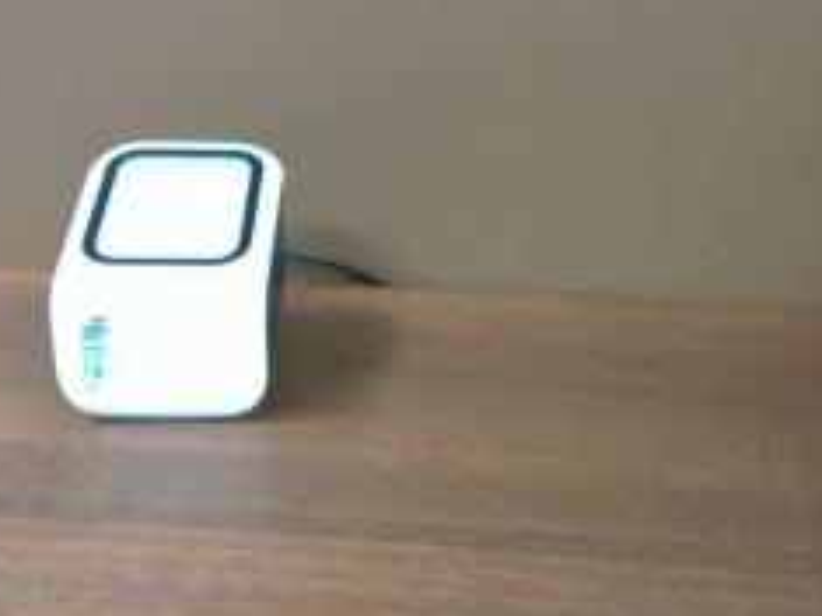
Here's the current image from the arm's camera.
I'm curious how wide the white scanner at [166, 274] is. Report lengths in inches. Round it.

4 inches

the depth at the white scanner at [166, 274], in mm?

476 millimetres

